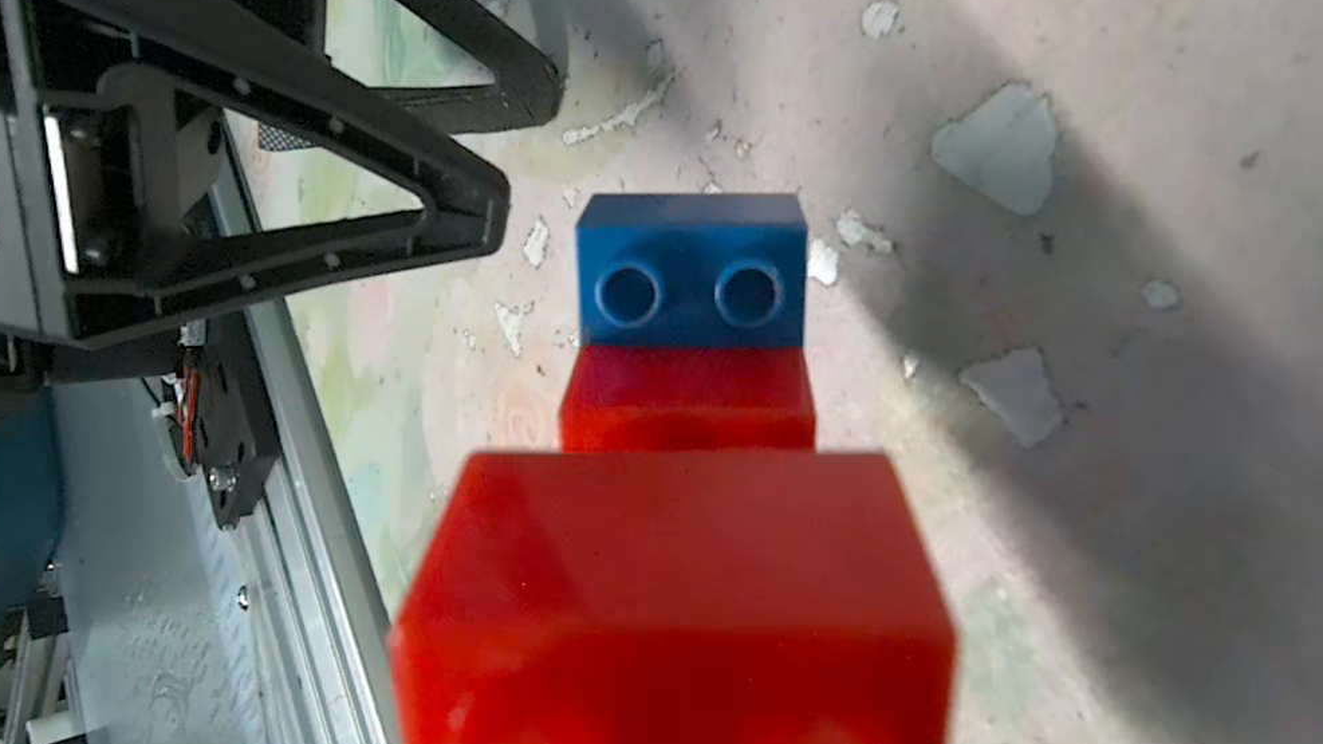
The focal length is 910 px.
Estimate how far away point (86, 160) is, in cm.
14.4
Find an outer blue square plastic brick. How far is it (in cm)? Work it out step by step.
Location: (688, 262)
Edge pixels: (578, 271), (803, 271)
Size in the image = 803 − 578 = 225 px
Real size ≈ 2.5 cm
Distance from the camera = focal length × real size ÷ size in the image = 910 × 2.5 ÷ 225 = 10.1 cm
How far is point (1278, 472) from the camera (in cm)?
11.5
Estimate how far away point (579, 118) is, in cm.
21.7
